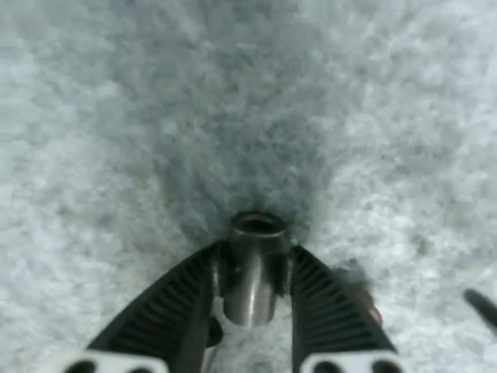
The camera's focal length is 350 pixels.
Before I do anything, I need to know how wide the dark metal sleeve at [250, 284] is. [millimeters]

About 18 mm, judging by the image.

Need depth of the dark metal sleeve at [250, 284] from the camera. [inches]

It's roughly 4.2 in from the lens.

